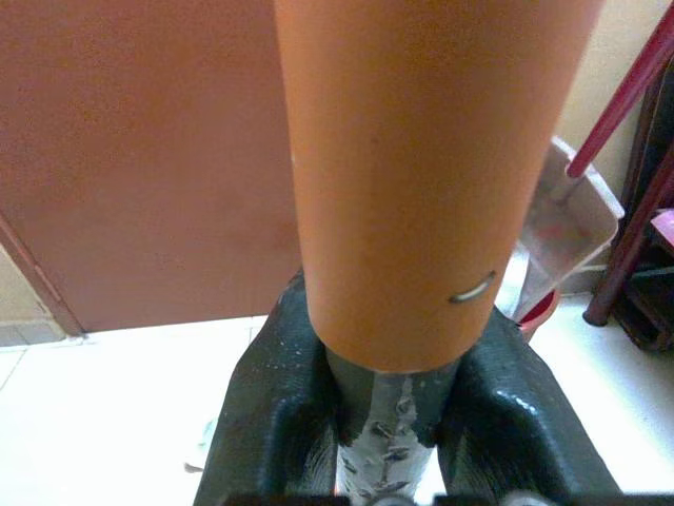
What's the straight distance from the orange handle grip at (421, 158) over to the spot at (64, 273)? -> 1013 mm
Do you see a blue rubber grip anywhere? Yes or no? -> no
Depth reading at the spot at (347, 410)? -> 68 mm
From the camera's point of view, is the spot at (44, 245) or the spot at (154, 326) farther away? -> the spot at (154, 326)
